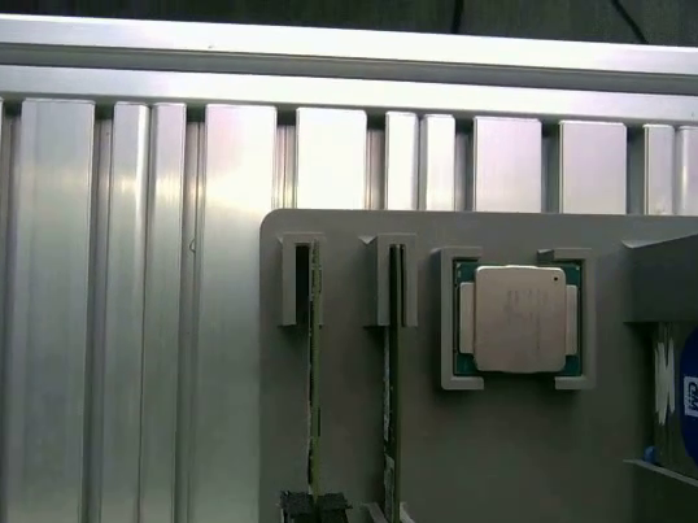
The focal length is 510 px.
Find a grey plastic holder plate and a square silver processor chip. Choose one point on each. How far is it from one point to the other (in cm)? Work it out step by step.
Grey plastic holder plate: pixel (514, 461), depth ≈ 21.5 cm
Square silver processor chip: pixel (519, 338), depth ≈ 20.2 cm
Gap in the image plane ≈ 5.3 cm
Depth gap = 21.5 − 20.2 = 1.3 cm
Distance = √(gap in the image plane² + depth gap²) = √(5.3² + 1.3²) = 5.5 cm
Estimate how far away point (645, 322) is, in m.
0.219
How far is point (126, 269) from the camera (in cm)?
22.1
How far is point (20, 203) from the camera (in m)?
0.219
